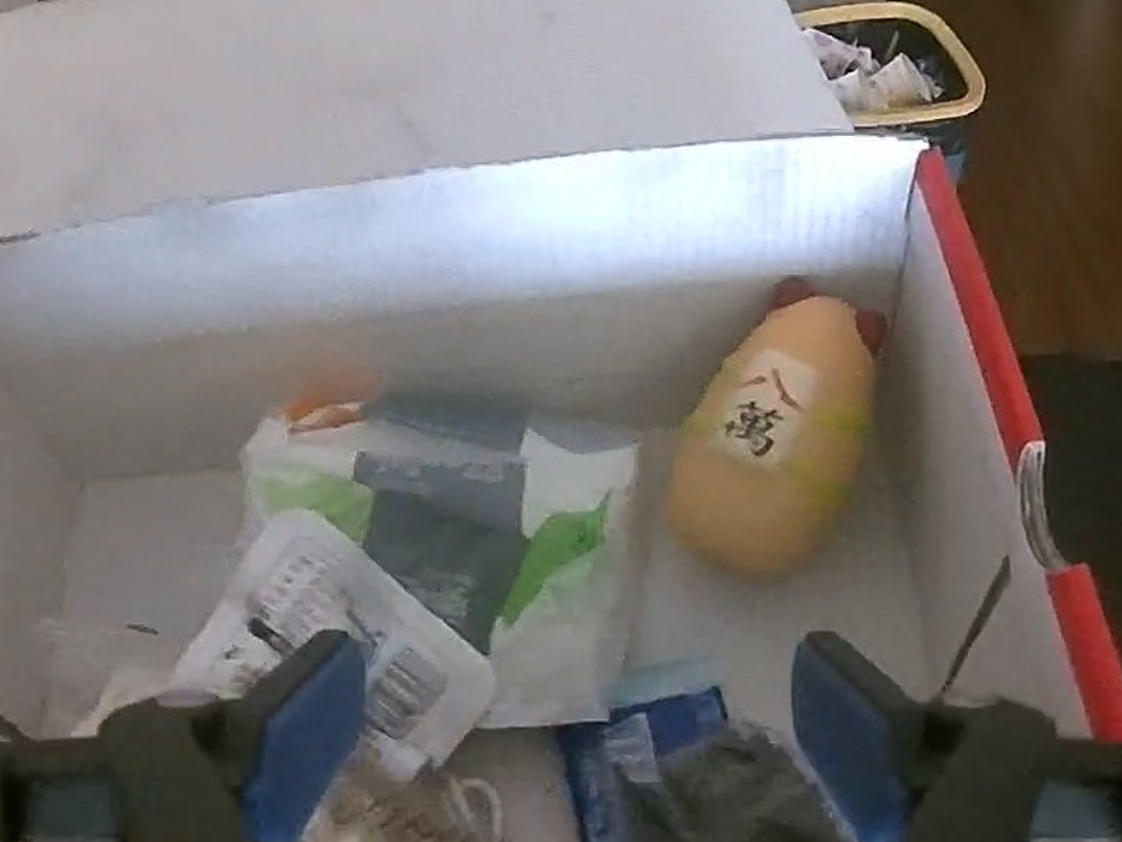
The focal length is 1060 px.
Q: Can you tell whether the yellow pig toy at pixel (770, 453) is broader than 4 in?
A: Nope.
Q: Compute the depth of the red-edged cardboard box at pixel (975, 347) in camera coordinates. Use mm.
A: 223 mm.
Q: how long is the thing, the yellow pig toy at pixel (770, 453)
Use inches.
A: 3.1 in.
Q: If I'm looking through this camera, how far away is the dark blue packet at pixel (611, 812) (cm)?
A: 25.1 cm.
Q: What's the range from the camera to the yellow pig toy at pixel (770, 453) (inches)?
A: 10.4 in.
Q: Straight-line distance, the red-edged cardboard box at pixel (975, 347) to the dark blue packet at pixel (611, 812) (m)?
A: 0.142 m.
